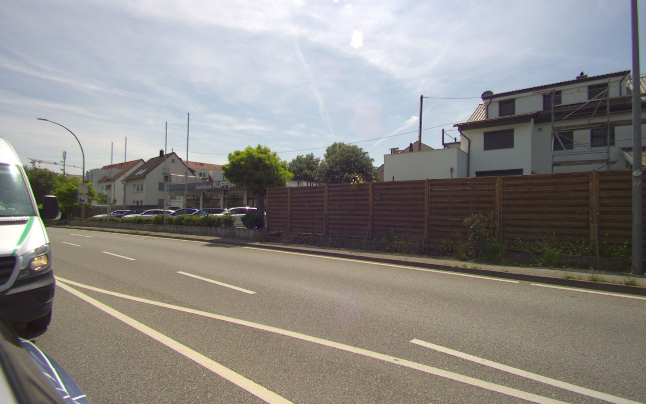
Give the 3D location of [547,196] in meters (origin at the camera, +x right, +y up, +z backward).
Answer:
(5.35, 0.10, -7.83)

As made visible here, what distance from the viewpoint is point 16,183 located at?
443 centimetres

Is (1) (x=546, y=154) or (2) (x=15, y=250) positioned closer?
(2) (x=15, y=250)

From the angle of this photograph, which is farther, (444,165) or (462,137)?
(462,137)

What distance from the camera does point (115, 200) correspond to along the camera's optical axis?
72473 millimetres

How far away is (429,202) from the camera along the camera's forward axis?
9648mm

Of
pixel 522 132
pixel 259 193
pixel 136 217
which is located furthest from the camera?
pixel 136 217

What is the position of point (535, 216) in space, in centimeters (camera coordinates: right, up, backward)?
(517, -37, -798)

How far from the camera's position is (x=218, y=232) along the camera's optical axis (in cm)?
1679

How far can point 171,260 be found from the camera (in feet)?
33.5

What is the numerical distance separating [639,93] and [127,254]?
1412cm

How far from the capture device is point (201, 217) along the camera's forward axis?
69.8 ft

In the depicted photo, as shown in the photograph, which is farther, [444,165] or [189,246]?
[444,165]

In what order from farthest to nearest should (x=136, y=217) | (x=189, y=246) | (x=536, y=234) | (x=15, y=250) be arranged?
1. (x=136, y=217)
2. (x=189, y=246)
3. (x=536, y=234)
4. (x=15, y=250)

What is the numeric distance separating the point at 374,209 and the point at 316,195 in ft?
8.29

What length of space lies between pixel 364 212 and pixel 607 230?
603 centimetres

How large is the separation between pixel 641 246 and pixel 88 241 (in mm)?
20759

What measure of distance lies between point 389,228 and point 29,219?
336 inches

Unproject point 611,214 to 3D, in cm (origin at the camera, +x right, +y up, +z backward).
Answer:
(620, -28, -709)

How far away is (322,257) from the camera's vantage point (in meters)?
9.88

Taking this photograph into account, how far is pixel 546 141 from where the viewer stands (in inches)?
846

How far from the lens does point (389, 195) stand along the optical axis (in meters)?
10.4

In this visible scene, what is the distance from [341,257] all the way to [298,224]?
3.70 m
